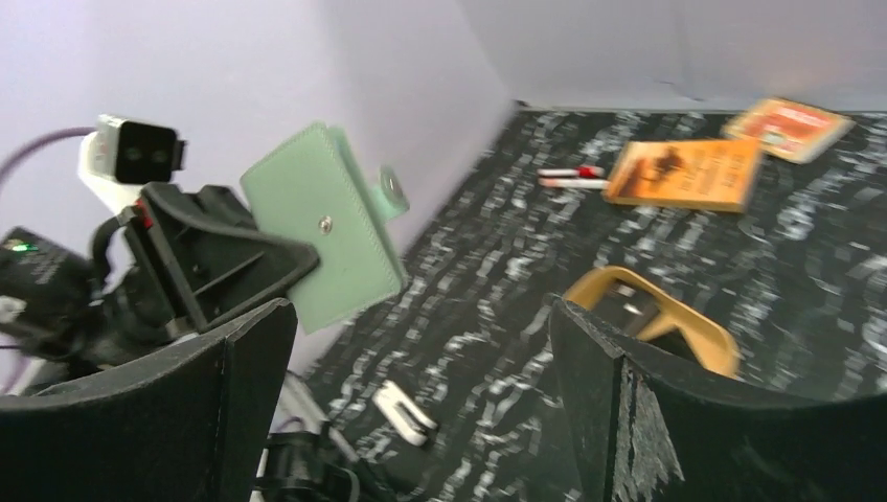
[request] What's the horizontal offset of the tan tray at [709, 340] from the tool tip in this view? Reply in plain English.
[reply] 0.289 metres right, approximately.
[request] Would moving the gripper 0.4 metres in its pointing direction leave it still before the tan tray? (yes/no)
[reply] no
